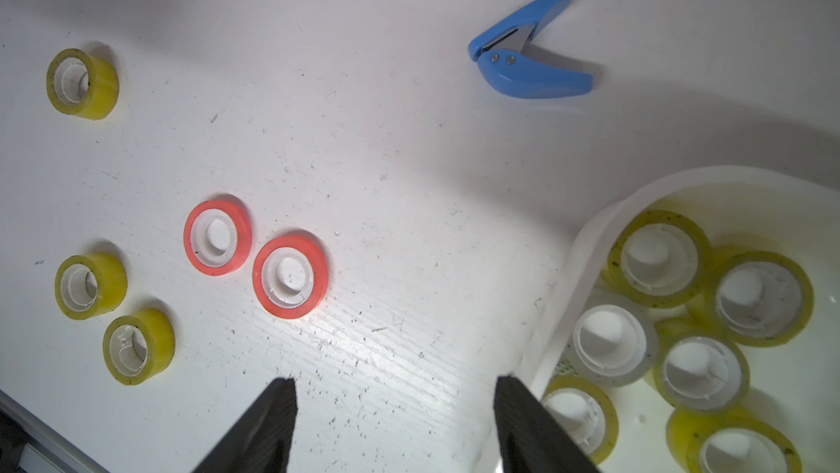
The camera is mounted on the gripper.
Operator: Which gripper side, left or right, should face the yellow roll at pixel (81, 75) for a sideways push, as the camera sees it?
Robot: left
Operator: Sliding the yellow roll straight sideways out of the frame, which way is the shorter trip, left or right?
Robot: left
Operator: After exchanging the positions of the blue clip and the yellow roll, would the camera see the yellow roll as the nearer of the two?
Robot: yes
